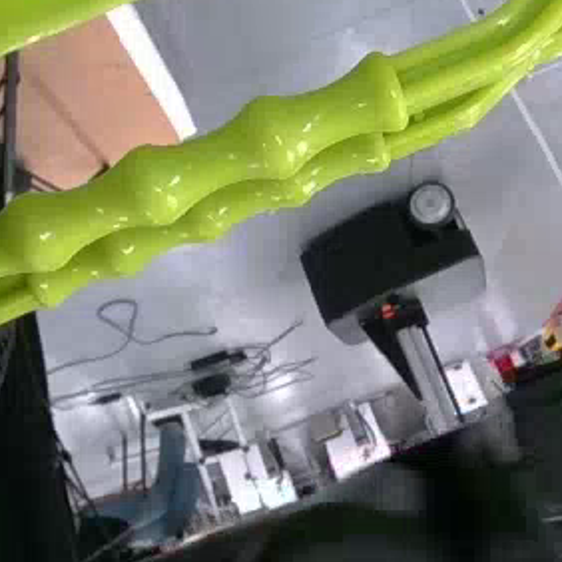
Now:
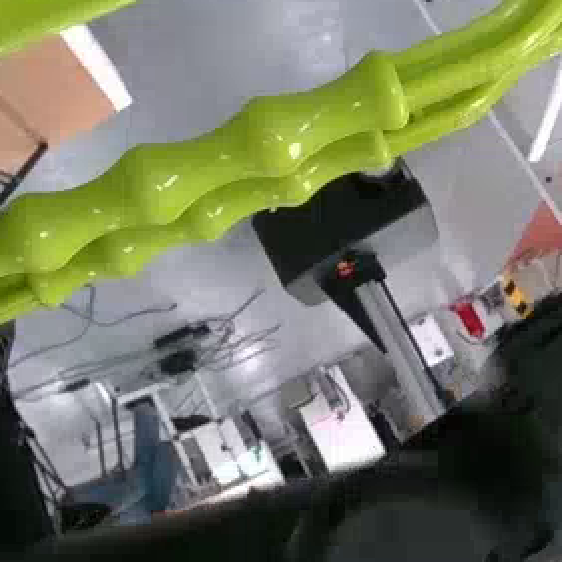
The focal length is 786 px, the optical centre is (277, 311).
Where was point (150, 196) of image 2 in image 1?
moved
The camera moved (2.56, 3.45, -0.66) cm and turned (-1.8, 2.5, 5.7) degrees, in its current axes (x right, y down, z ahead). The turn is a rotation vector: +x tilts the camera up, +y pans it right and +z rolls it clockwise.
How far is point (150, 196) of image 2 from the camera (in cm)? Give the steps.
In image 1: it moved, so can't triangulate
Depth by eye ~ 14.5 cm
